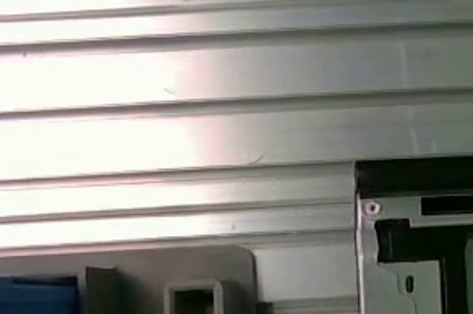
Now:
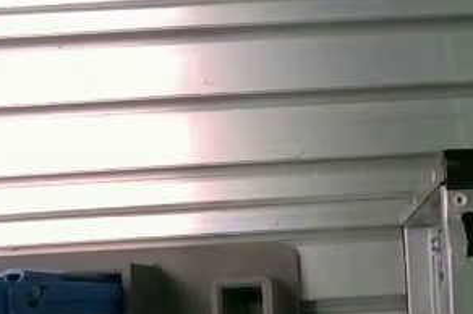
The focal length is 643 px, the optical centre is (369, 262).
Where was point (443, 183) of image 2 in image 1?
[357, 192]
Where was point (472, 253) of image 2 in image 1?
[382, 259]
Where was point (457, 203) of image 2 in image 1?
[370, 211]
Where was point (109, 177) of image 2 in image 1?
[71, 182]
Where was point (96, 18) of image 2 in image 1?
[59, 28]
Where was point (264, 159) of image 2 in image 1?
[222, 165]
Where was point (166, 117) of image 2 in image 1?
[127, 124]
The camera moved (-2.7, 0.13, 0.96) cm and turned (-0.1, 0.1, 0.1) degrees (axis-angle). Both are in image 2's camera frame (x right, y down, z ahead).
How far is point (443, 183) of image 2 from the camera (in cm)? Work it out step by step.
Match in image 1: (357, 192)
Lens distortion: small
Corrected for the turn = (357, 192) rotated by (0.1, -0.1, -0.1) degrees = (356, 191)
Shift in x = 356 - 443 = -87 px
Pixels from centre = 356 - 369 = -13 px
Depth = (focal length · move right - pixels from centre · move ahead) / shift = (643 · (-2.7) - (-13) · 0.96) / (-87) = (-1736.1 - (-12.48)) / (-87) = -1723.62 / (-87) = 19.8 cm
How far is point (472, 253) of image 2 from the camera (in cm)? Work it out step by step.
Match in image 1: (382, 259)
Lens distortion: small
Corrected for the turn = (382, 259) rotated by (0.1, -0.1, -0.1) degrees = (381, 258)
Shift in x = 381 - 472 = -91 px
Pixels from centre = 381 - 369 = 12 px
Depth = (focal length · move right - pixels from centre · move ahead) / shift = (643 · (-2.7) - 12 · 0.96) / (-91) = (-1736.1 - 11.52) / (-91) = -1747.62 / (-91) = 19.2 cm
